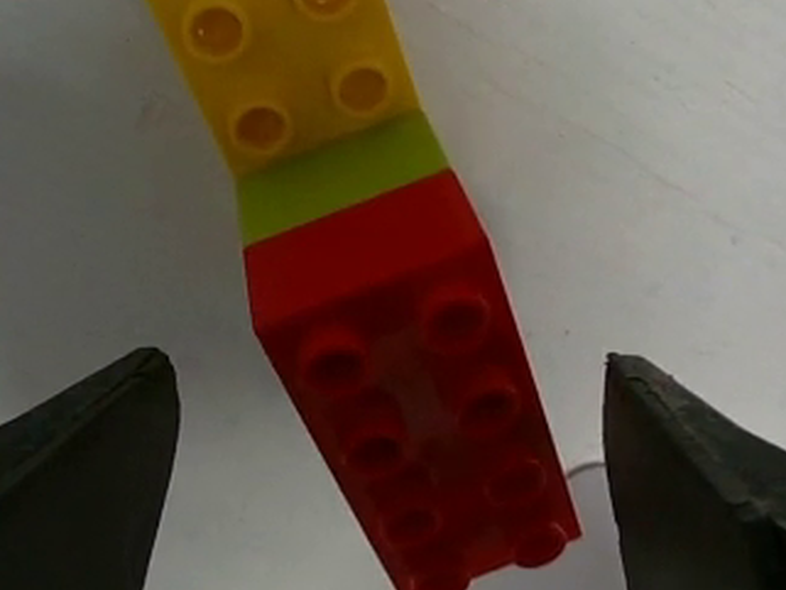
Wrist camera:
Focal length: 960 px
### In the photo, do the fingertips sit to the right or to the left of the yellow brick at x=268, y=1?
right

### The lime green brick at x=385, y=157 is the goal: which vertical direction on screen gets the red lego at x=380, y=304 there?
up

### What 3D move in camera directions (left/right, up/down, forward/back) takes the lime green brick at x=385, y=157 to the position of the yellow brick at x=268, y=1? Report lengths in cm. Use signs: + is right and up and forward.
(-1.6, +2.1, -0.7)

